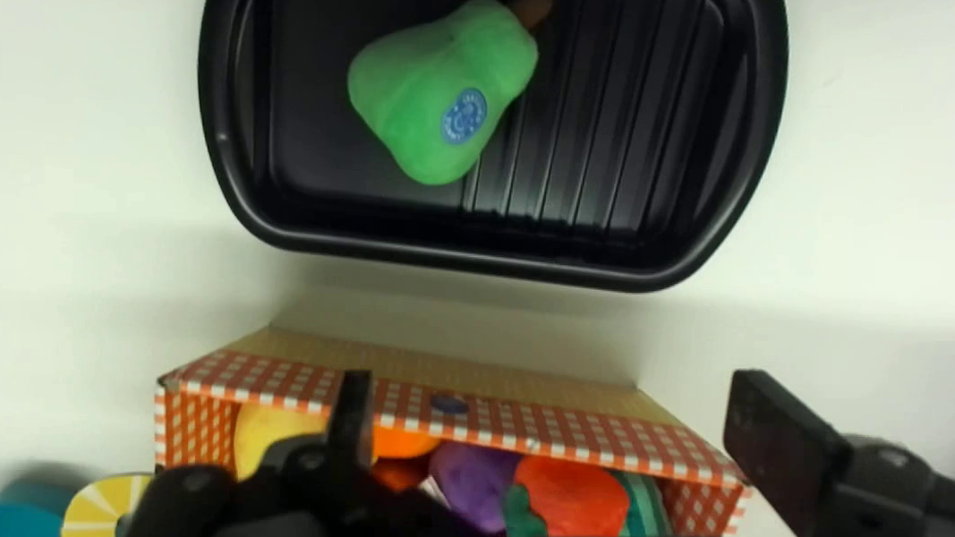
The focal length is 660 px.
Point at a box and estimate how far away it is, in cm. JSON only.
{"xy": [522, 411], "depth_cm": 30.4}
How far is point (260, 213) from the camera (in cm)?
32.7
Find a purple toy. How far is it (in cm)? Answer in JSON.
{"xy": [471, 469], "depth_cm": 32.3}
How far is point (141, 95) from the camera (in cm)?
33.4
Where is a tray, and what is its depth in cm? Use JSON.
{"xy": [601, 196], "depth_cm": 33.2}
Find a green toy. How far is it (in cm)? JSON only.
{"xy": [439, 75], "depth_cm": 26.2}
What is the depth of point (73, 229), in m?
0.369
